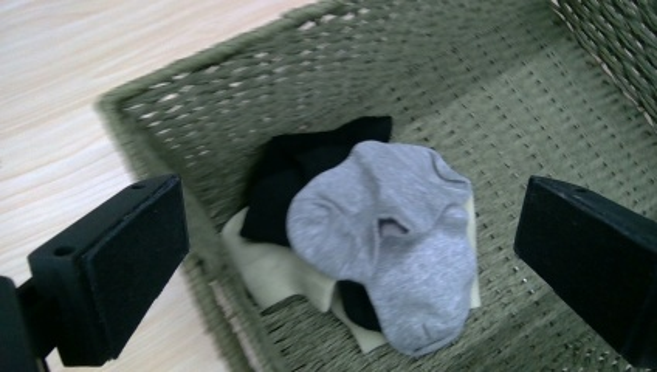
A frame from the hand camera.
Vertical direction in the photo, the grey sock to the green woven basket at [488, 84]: up.
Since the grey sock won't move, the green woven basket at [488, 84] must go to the left in the image to meet it.
